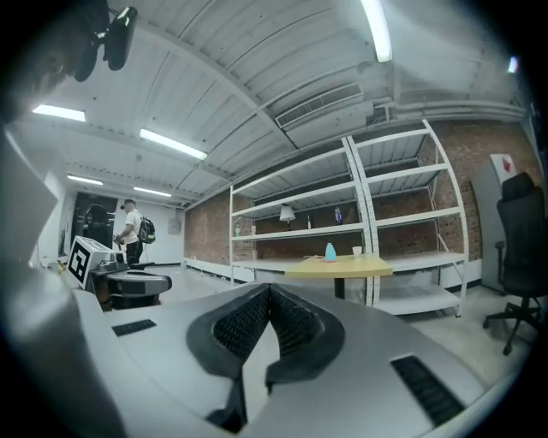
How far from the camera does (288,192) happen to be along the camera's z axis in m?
2.265

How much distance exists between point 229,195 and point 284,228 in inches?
78.88

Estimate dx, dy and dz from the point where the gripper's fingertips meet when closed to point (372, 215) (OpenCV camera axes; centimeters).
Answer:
(92.2, -9.3, 88.2)

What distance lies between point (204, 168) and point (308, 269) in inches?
125.63

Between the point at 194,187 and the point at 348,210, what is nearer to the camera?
the point at 348,210

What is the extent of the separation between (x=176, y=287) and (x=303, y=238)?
2.869 meters

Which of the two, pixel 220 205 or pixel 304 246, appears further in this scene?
pixel 220 205

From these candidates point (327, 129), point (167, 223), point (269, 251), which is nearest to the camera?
point (327, 129)

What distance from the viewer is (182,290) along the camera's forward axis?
2143 millimetres

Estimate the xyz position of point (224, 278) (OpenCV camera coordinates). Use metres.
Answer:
(-1.180, 1.510, 3.050)

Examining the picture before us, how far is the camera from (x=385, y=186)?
1171 millimetres

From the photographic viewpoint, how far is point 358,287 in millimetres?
1452

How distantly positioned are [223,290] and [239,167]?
114.56 inches

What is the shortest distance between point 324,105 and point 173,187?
187.22 inches

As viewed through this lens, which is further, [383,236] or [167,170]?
[167,170]

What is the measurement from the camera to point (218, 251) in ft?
11.288

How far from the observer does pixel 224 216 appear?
3454 millimetres

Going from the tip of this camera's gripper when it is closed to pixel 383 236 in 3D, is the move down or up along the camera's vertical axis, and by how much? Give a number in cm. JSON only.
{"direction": "down", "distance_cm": 16.7}

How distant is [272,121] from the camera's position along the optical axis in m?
1.674

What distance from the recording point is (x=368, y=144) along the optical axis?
1.035 m

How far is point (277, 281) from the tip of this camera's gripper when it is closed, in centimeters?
235.9

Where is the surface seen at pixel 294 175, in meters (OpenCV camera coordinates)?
(0.343, -0.627, 1.782)

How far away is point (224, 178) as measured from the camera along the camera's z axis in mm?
3336

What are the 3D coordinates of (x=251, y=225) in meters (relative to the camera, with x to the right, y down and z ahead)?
(-0.423, 0.127, 2.763)

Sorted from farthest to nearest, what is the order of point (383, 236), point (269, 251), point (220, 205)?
1. point (220, 205)
2. point (269, 251)
3. point (383, 236)

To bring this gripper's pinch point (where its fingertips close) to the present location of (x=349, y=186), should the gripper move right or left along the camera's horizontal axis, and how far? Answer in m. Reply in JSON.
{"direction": "right", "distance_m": 0.780}

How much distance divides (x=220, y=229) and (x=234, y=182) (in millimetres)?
1363
